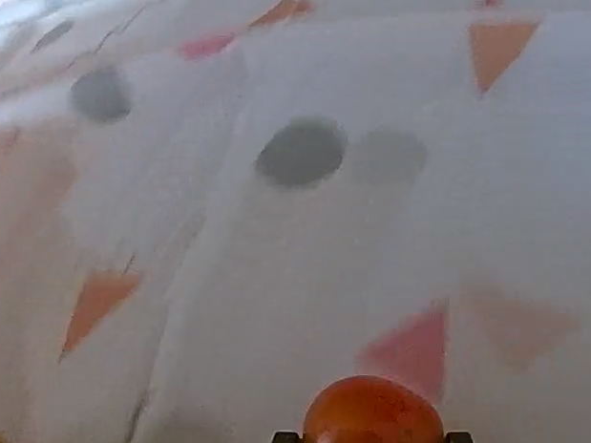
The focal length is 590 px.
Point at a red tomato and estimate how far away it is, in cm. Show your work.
Location: (374, 437)
Edges: (303, 439), (443, 439)
Apparent size = 443 - 303 = 140 px
Actual size ~ 2.8 cm
Depth = focal length * actual size / apparent size = 590 * 2.8 / 140 = 11.8 cm
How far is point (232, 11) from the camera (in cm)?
25.7
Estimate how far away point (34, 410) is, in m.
0.16
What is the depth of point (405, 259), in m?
0.17
